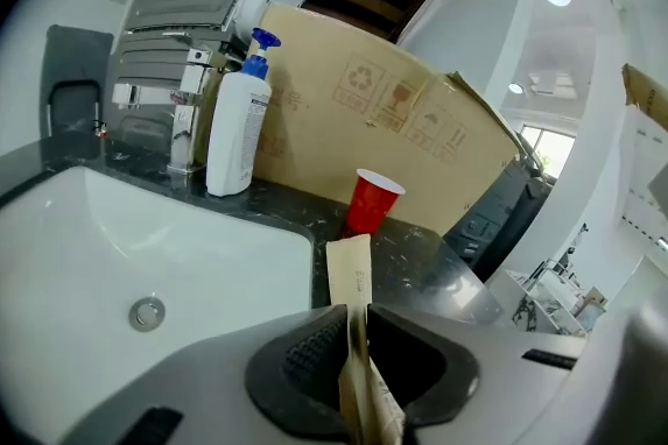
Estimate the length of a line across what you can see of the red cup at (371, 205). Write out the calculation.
Actual size ≈ 5.3 cm
Edges: (351, 200), (390, 210)
Size in pixels = √((390 - 351)² + (210 - 200)²) = 40 px
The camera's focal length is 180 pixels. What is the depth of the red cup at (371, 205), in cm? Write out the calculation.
Depth = focal length · actual size / size in pixels = 180 · 5.3 / 40 = 23.9 cm
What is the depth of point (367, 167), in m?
0.284
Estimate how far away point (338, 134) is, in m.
0.249
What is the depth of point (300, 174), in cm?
28.2
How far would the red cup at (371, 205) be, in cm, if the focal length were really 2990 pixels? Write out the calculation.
Depth = focal length · actual size / size in pixels = 2990 · 5.3 / 40 = 396.2 cm
